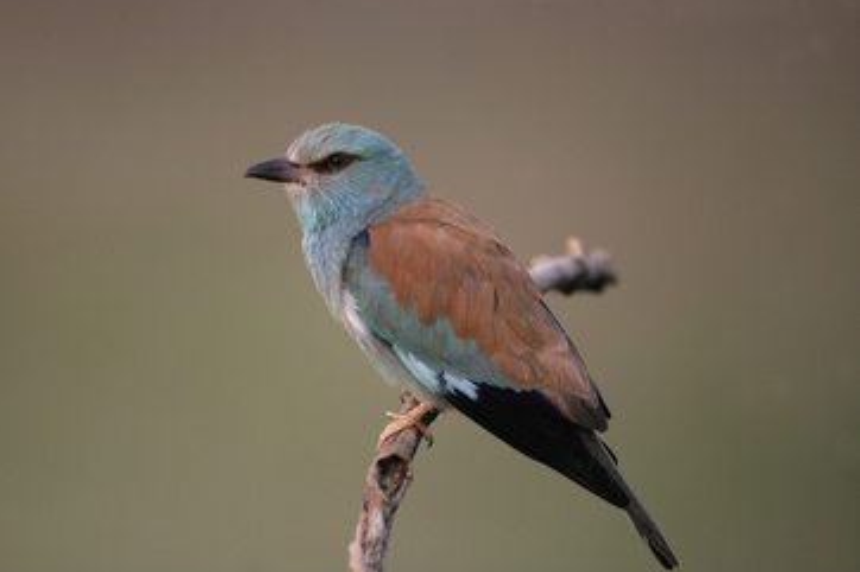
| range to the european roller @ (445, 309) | 710 mm |
